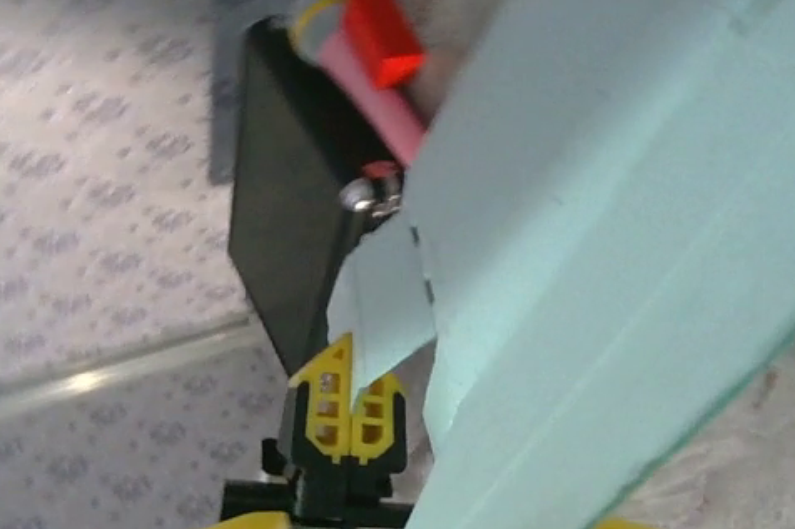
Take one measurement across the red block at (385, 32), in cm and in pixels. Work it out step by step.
True size ~ 4.0 cm
Opposite edges: (354, 49), (407, 21)
Apparent size = sqrt((407 - 354)**2 + (49 - 21)**2) = 60 px
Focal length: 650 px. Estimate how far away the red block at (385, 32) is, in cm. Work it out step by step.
Distance = focal length * true size / apparent size = 650 * 4.0 / 60 = 43.3 cm
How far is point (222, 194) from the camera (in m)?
0.804
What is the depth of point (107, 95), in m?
0.624
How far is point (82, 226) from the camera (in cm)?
73.2
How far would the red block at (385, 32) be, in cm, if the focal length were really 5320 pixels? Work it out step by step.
Distance = focal length * true size / apparent size = 5320 * 4.0 / 60 = 354.7 cm
